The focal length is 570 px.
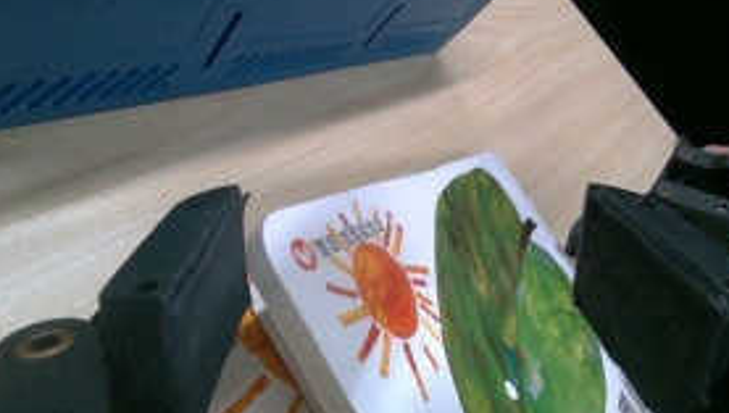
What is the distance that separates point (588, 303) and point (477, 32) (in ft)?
0.943

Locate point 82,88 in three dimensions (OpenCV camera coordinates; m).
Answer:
(-0.073, -0.031, 0.147)

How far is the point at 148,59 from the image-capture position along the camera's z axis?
153 millimetres

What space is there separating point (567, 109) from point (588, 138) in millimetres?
24

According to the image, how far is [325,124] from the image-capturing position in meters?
0.223

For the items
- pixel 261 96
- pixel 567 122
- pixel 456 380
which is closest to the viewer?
pixel 456 380

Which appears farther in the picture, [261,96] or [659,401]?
[261,96]

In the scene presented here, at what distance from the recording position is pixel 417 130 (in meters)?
0.259

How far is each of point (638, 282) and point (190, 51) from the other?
131mm

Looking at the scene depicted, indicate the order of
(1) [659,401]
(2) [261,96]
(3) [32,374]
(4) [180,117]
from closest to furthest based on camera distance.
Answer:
1. (3) [32,374]
2. (1) [659,401]
3. (4) [180,117]
4. (2) [261,96]

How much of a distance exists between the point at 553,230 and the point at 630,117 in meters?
0.224

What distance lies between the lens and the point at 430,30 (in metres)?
0.268

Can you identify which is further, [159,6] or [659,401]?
[159,6]

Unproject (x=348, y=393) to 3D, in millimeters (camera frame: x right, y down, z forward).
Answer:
(-3, 37, 114)

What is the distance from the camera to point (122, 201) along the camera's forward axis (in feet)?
0.509

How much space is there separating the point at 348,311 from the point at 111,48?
0.286 feet

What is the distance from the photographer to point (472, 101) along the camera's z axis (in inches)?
12.08

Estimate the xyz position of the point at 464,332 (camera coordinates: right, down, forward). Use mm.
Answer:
(29, 37, 168)

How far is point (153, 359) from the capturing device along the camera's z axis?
2.66 inches

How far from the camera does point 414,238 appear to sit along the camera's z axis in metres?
0.174

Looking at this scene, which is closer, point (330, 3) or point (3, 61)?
point (3, 61)

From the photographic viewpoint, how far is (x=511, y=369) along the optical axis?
0.174m

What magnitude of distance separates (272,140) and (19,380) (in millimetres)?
148
